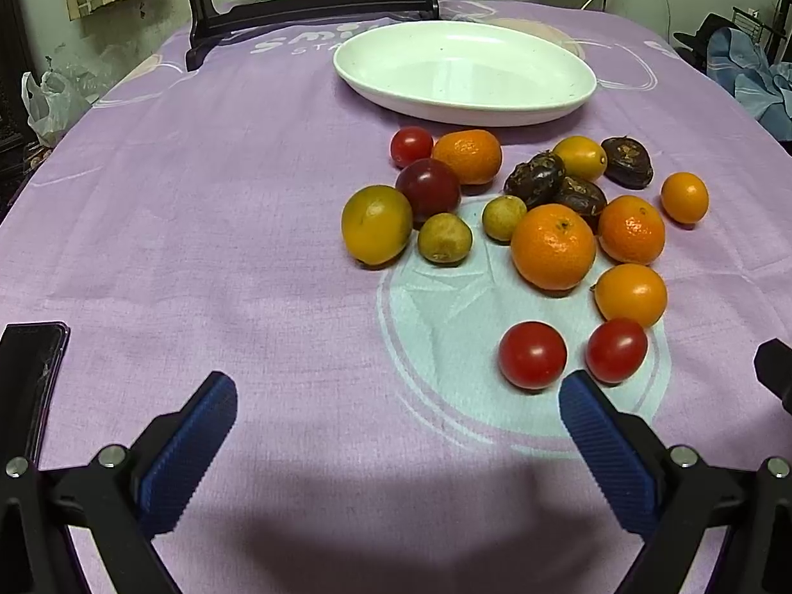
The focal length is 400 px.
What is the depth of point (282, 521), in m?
0.127
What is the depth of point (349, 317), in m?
0.192
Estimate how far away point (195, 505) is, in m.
0.128
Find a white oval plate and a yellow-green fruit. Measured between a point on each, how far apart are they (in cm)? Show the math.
White oval plate: at (445, 72), depth: about 37.4 cm
Yellow-green fruit: at (505, 211), depth: about 21.4 cm
Difference in the image plane: about 16.8 cm
Depth difference = 37.4 - 21.4 = 16.0 cm
Total distance = sqrt(difference in the image plane^2 + depth difference^2) = sqrt(16.8^2 + 16.0^2) = 23.2 cm
